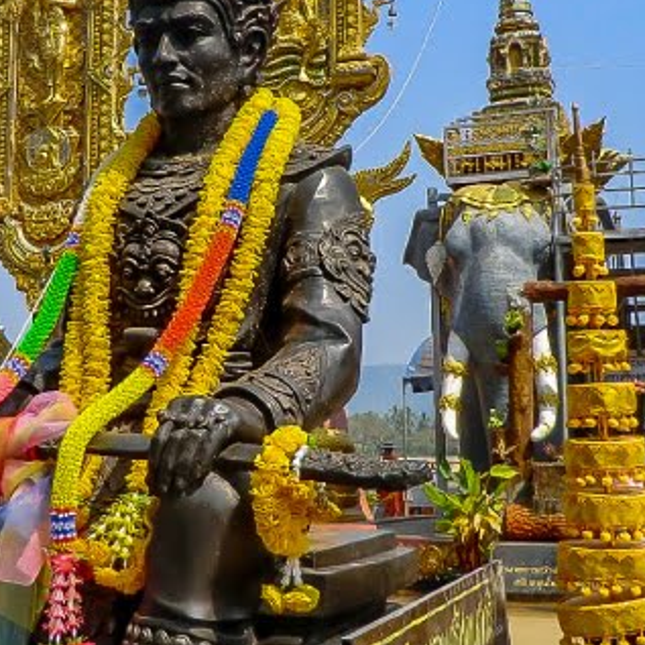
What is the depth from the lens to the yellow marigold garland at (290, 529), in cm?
209.8
